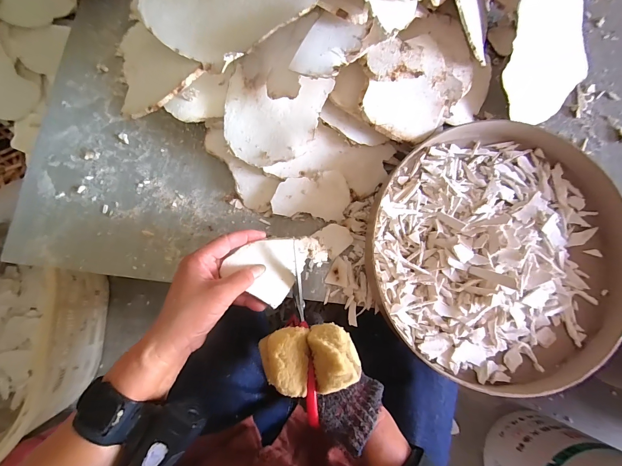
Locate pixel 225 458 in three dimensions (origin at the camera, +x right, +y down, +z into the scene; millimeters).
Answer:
(-89, 234, 310)

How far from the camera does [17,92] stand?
2.247 ft

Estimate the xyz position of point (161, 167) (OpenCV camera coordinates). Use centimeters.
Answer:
(-20.0, -8.7, 40.0)

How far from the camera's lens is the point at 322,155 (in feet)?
1.231

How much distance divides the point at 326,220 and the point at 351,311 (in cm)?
11.7

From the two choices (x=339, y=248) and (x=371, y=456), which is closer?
(x=371, y=456)

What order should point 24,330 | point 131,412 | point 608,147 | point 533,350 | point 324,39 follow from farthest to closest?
point 24,330, point 608,147, point 533,350, point 324,39, point 131,412

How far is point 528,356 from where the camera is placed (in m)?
0.344

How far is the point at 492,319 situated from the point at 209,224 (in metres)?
0.357

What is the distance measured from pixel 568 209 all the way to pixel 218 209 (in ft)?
1.443

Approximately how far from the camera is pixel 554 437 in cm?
65.1

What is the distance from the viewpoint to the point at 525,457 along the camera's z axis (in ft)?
2.166

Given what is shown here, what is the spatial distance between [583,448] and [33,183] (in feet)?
3.409

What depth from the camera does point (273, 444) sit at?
0.358 metres

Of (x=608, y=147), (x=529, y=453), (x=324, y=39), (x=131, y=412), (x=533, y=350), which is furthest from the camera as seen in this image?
(x=529, y=453)

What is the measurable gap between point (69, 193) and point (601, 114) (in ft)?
2.391

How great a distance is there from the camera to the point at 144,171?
40.0 cm

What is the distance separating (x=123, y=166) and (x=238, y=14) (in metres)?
0.248

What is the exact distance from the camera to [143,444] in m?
0.240

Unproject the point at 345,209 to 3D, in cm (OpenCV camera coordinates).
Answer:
(4.3, -3.0, 38.1)

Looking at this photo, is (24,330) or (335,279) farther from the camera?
(24,330)

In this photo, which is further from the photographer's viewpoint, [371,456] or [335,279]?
[335,279]

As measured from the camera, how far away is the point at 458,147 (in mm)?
384
